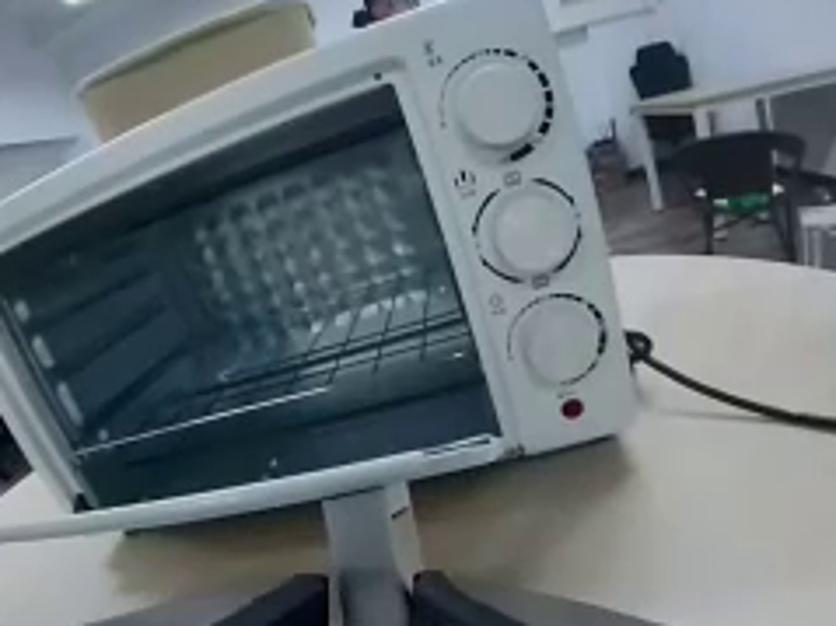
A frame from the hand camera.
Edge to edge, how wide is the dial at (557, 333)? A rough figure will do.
2 in
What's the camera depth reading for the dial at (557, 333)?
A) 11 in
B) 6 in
A
